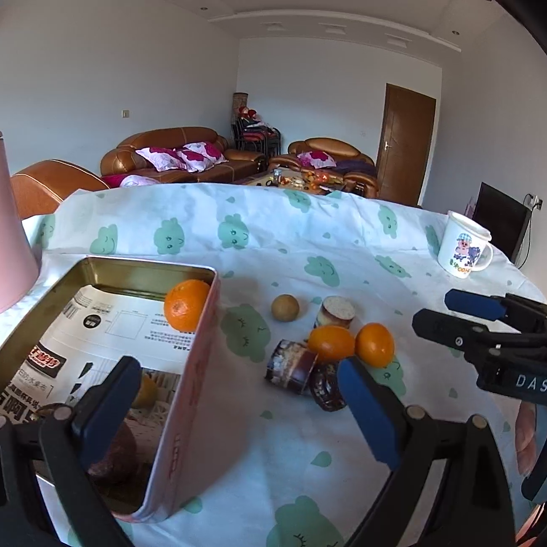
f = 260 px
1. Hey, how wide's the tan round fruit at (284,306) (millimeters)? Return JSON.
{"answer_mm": 27}
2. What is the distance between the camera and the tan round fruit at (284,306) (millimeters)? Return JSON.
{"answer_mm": 236}
